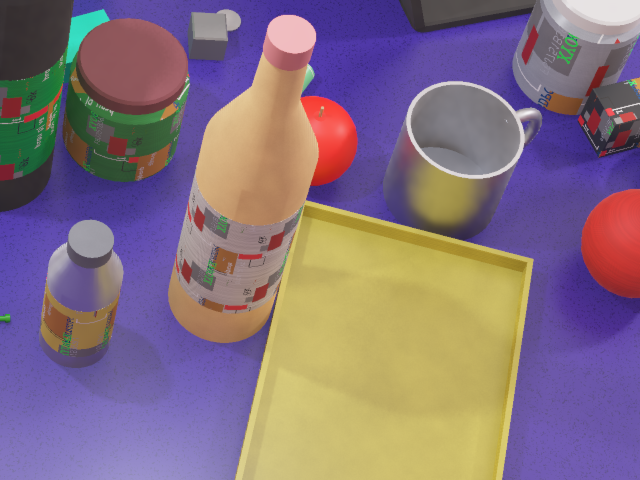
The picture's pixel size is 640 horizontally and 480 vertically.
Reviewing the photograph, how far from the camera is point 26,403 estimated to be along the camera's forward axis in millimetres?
1412

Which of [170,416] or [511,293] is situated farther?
[511,293]

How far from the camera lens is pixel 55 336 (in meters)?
1.41

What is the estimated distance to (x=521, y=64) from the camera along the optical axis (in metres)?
1.64

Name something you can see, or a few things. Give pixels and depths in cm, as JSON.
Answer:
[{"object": "bottle", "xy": [247, 195], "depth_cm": 132.0}]

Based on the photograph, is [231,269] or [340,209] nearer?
[231,269]

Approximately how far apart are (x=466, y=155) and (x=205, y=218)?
1.006 ft

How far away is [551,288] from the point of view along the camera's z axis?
154.9cm

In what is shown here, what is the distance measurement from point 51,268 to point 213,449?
17.1 centimetres

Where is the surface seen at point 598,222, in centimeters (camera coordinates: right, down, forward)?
(20.6, -1.3, 151.8)

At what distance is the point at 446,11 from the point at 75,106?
0.35 metres

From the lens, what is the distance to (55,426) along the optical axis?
1.41 meters

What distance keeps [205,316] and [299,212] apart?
12.5 centimetres

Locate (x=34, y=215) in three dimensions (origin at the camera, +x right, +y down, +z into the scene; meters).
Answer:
(-0.208, -0.018, 1.499)

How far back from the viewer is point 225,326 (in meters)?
1.45

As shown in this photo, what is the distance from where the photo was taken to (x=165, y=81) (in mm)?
1467

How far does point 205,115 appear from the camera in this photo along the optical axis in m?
1.58
